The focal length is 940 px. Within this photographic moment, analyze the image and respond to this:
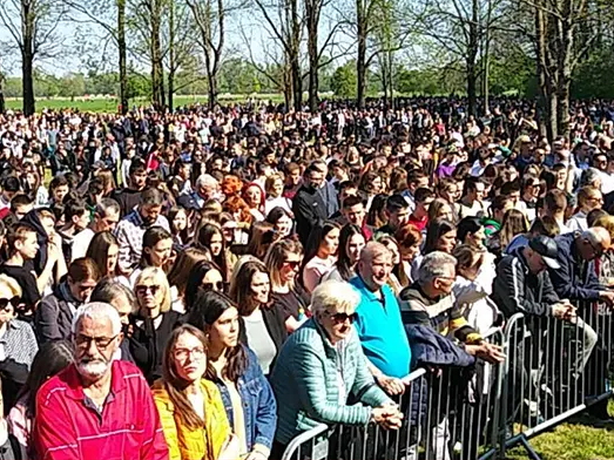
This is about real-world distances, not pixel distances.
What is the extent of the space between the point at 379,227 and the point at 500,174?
3.29 meters

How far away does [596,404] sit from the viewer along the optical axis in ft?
24.5

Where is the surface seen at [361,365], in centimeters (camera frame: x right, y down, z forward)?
(28, 70, 493)

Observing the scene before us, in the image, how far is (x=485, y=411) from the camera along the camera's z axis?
6.20 meters

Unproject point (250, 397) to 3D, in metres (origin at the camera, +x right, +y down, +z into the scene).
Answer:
(-0.27, 0.80, 4.51)

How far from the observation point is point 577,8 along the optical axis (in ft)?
69.7

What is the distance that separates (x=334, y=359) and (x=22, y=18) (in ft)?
147

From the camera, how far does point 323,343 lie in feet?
15.6

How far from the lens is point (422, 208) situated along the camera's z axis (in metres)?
9.38

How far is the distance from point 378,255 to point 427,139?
61.5ft

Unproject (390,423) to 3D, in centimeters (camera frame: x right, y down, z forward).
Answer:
(42, 99, 488)

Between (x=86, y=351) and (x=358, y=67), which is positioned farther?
(x=358, y=67)

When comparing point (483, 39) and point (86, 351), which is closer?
point (86, 351)

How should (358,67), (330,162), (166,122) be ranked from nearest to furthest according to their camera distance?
(330,162)
(166,122)
(358,67)

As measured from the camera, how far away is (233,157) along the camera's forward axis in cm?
1790

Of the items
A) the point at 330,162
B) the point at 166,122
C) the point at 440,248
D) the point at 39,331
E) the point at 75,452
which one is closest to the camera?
the point at 75,452

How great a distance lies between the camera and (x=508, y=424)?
21.5 ft

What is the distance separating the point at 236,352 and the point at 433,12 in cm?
3110

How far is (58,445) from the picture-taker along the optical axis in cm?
370

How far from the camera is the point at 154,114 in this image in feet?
125

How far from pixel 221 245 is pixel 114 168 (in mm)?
15641

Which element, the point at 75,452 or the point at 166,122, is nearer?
the point at 75,452

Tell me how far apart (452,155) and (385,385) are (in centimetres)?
1255
